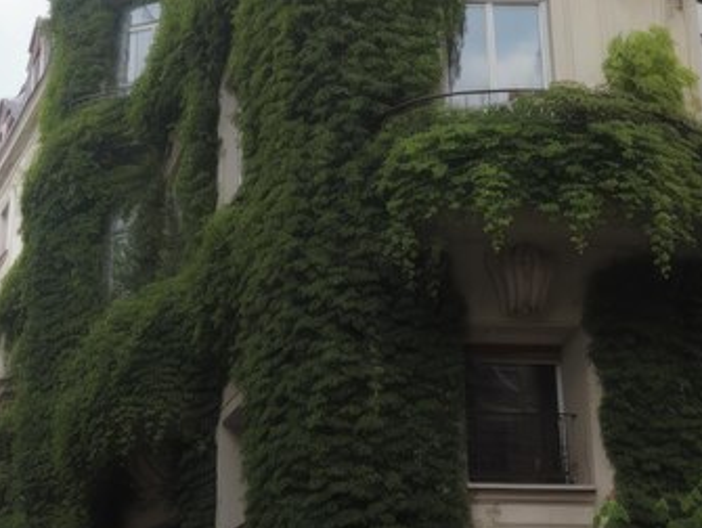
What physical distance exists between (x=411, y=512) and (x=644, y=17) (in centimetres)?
724

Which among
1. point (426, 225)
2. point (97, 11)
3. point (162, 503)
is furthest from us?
point (97, 11)

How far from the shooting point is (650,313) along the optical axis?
16.1m

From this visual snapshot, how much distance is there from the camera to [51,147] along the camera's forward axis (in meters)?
26.5

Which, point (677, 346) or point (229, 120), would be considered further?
point (229, 120)

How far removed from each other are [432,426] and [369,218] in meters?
2.50

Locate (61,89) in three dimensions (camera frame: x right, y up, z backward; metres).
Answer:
(-5.65, 3.42, -27.37)

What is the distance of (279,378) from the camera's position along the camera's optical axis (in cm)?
1610

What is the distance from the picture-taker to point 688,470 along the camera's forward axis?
15.5m

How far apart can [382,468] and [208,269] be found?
480 cm

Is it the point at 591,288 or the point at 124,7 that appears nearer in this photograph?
the point at 591,288

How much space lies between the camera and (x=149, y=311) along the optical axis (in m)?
20.0

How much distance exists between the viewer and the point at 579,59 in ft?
57.2

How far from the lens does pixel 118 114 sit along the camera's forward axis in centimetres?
2554

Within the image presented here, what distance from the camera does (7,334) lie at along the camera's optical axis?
28668 mm

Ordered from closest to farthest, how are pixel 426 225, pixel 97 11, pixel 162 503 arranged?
pixel 426 225
pixel 162 503
pixel 97 11

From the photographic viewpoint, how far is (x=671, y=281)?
16263 mm

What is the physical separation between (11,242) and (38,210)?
350 inches

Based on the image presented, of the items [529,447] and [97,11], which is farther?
[97,11]

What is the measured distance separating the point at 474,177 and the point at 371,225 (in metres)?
1.64

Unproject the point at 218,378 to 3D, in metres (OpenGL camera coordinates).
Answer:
(-1.80, -1.56, -19.23)

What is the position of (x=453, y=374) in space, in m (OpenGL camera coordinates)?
(1.13, -1.22, -15.79)

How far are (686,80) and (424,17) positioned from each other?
3214mm
